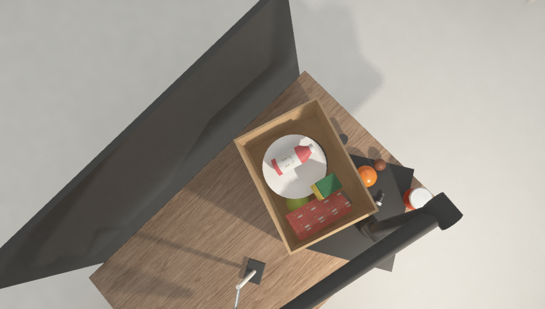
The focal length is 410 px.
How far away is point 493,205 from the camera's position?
6.785 feet

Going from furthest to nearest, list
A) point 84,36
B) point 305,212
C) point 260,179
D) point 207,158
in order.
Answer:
point 84,36
point 207,158
point 260,179
point 305,212

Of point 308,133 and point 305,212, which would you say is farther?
point 308,133

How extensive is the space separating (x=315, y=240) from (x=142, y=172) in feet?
1.883

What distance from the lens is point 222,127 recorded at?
1518 mm

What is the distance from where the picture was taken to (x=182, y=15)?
239.5 centimetres

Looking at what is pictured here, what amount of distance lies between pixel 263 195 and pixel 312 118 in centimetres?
38.5

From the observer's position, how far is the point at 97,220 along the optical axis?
1.313m

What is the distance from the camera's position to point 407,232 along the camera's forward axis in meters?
0.860

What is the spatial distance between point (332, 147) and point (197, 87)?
588mm

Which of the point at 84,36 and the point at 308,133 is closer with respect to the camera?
the point at 308,133

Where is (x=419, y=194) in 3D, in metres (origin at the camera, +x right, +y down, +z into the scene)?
(0.477, 0.128, 1.332)

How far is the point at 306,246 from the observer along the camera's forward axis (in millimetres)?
1244

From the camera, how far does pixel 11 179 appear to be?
2383 millimetres

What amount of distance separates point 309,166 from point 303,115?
0.180 meters

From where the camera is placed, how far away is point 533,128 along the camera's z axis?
209.4 centimetres

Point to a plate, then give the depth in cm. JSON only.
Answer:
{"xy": [297, 176], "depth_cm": 137.9}

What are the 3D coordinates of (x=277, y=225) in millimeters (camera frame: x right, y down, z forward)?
(17, 218, 1262)

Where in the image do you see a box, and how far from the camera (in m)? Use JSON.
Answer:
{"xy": [317, 214], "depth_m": 1.315}

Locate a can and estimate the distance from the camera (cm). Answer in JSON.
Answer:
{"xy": [416, 197], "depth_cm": 133.2}

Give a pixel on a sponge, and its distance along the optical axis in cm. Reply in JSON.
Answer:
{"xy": [326, 186], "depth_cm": 131.4}
